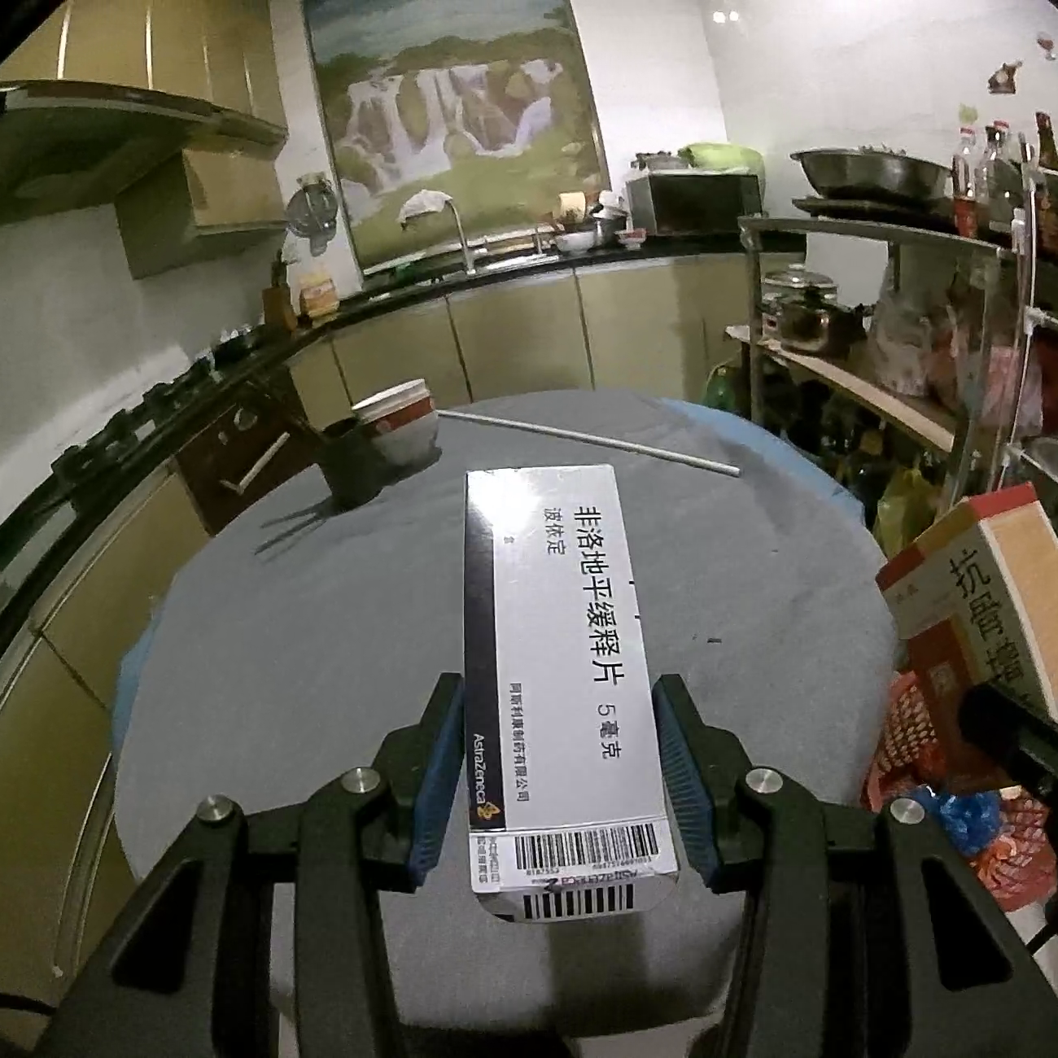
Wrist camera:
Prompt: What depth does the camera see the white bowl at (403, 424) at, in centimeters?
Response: Depth: 62.8 cm.

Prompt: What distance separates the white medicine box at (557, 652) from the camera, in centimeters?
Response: Somewhere near 11.8 cm.

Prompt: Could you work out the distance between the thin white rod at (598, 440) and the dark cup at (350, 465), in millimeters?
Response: Estimated: 328 mm.

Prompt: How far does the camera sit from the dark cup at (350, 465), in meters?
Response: 0.607 m from the camera.

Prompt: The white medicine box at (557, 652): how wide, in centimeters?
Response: It's about 4.3 cm across.

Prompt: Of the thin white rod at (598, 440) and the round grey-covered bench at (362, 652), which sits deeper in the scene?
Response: The more distant is the thin white rod.

